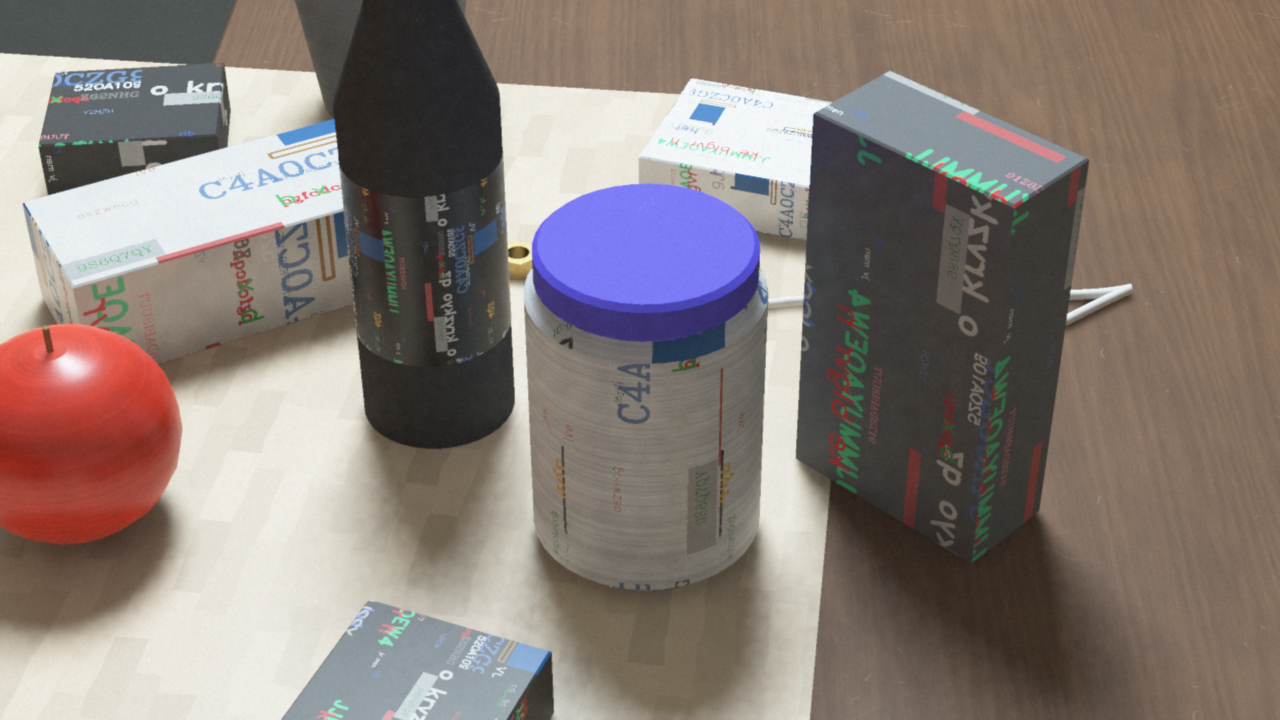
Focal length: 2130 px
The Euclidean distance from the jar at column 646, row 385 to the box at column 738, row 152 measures 270 mm.
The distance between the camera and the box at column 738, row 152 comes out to 943 mm.
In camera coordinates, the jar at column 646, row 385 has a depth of 696 mm.
